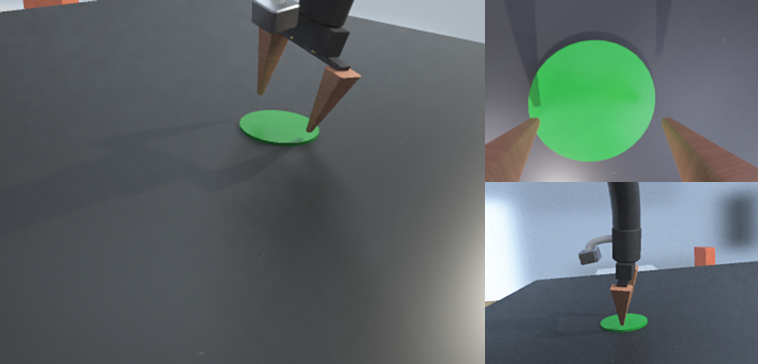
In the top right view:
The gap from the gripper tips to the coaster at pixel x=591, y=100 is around 2 cm.
